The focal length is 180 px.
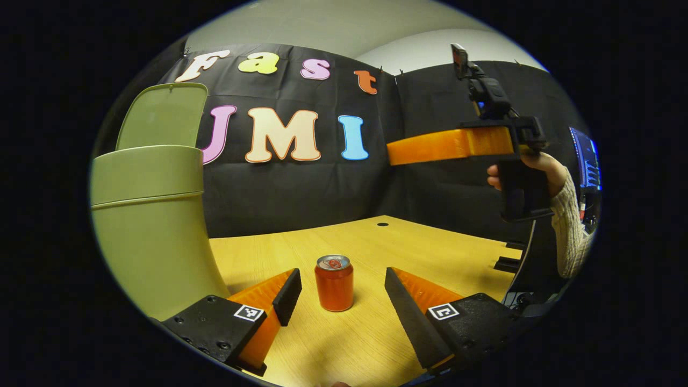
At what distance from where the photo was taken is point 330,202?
80.7 centimetres

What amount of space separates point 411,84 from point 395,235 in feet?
3.606

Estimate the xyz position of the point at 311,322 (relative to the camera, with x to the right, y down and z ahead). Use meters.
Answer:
(-0.045, 0.203, 0.172)

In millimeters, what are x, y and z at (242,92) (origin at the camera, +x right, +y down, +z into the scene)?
(-463, -534, 532)

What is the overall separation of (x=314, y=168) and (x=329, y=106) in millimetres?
387

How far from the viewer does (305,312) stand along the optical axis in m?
0.195

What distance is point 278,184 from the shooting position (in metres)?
0.675

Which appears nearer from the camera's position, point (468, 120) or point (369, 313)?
point (369, 313)

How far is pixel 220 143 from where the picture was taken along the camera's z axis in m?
0.527

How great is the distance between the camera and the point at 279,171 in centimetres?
67.2

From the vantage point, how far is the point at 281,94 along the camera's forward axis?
2.084 feet

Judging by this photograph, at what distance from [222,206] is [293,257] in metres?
0.406

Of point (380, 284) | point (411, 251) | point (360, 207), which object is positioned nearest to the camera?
point (380, 284)

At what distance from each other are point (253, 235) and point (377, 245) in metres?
0.469

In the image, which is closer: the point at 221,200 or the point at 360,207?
the point at 221,200

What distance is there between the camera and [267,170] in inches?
25.44

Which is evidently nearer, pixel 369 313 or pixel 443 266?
pixel 369 313

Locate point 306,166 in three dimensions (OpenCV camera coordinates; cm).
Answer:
(-16.7, -14.6, 73.2)

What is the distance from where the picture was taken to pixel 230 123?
0.536 m

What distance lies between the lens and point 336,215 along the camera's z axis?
2.712ft

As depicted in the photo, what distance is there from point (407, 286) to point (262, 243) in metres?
0.527

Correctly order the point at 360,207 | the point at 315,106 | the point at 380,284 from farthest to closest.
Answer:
1. the point at 360,207
2. the point at 315,106
3. the point at 380,284

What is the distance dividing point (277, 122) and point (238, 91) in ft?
0.941
